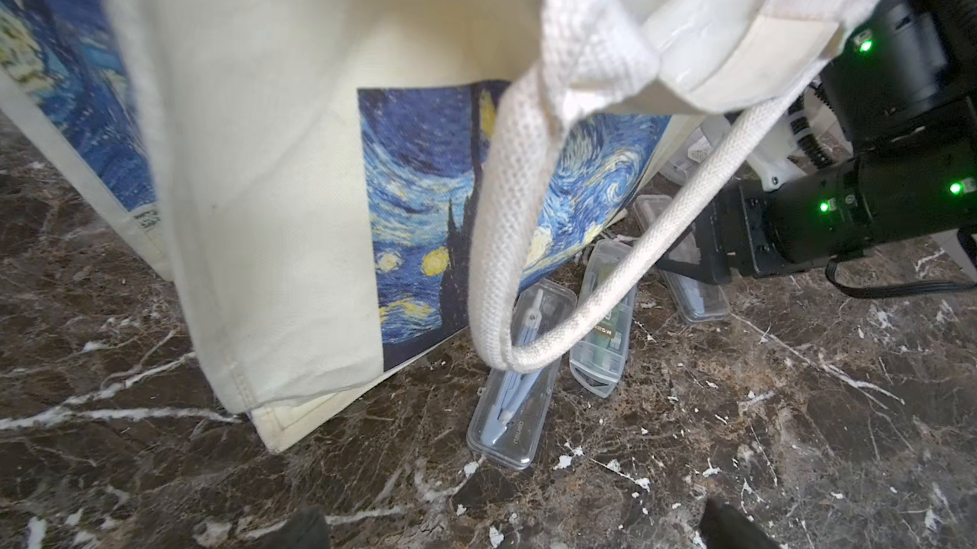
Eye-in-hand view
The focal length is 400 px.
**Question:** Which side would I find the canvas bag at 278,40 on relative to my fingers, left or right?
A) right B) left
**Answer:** B

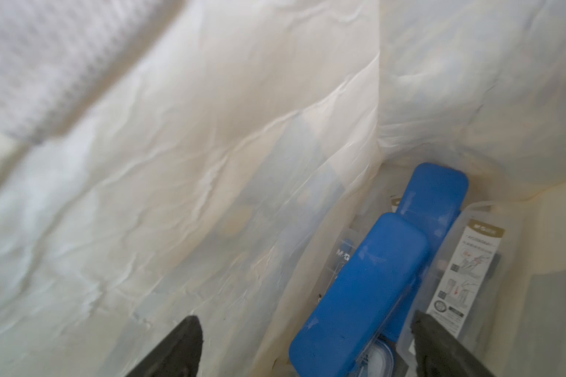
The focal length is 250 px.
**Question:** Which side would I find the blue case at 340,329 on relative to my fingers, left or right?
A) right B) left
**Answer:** A

